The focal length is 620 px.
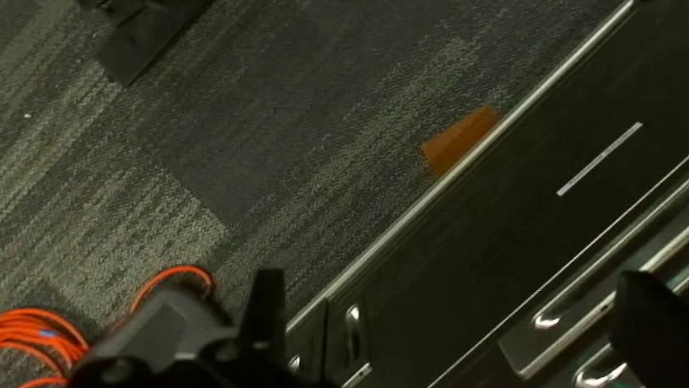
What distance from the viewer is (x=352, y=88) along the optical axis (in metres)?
1.034

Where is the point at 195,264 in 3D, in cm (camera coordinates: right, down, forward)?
(-26.9, 12.7, 110.7)

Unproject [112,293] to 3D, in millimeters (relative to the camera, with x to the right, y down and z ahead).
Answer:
(-424, 182, 1122)

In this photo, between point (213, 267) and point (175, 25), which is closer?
point (175, 25)

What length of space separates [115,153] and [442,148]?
561mm

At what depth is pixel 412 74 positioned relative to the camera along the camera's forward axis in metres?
1.028

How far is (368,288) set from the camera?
80.2 centimetres

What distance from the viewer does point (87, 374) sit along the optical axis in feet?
0.346

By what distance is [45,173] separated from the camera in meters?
1.073

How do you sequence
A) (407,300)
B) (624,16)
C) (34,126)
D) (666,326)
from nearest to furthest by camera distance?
(666,326)
(407,300)
(624,16)
(34,126)

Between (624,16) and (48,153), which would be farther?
(48,153)

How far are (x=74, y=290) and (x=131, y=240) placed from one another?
0.488ft

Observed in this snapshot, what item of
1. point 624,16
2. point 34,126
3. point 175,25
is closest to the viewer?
point 624,16

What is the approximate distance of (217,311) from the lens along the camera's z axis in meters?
1.118

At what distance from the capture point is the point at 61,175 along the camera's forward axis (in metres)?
1.072

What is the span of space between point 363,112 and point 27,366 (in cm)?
78.6

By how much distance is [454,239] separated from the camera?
2.255ft

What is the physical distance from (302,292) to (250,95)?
0.362 metres

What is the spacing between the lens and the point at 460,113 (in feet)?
3.422

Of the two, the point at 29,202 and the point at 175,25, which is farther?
the point at 29,202

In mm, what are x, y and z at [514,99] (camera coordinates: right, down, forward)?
(282, -158, 1039)

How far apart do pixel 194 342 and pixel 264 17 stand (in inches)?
22.68

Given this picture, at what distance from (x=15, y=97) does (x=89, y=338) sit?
1.473 ft
